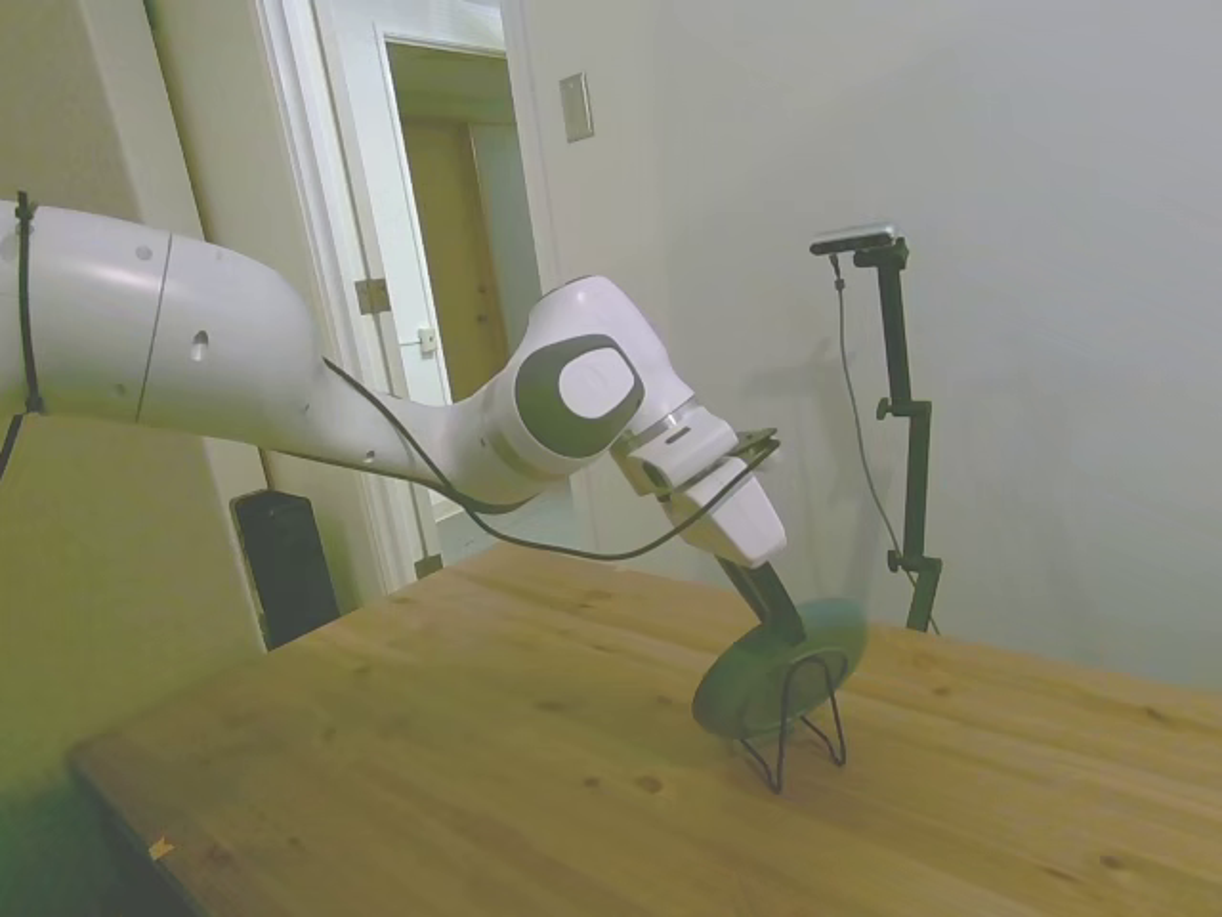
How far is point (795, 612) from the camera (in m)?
0.618
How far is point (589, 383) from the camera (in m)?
0.532
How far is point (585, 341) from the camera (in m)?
0.548
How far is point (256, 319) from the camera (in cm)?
40.7
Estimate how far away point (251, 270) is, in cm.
41.8
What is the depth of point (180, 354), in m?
0.386
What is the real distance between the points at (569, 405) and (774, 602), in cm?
24.1
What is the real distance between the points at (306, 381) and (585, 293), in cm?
22.6
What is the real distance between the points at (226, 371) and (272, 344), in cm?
2.8
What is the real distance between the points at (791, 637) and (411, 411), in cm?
35.7
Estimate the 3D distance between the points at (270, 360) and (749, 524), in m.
0.330
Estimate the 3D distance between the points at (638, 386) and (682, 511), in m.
0.149
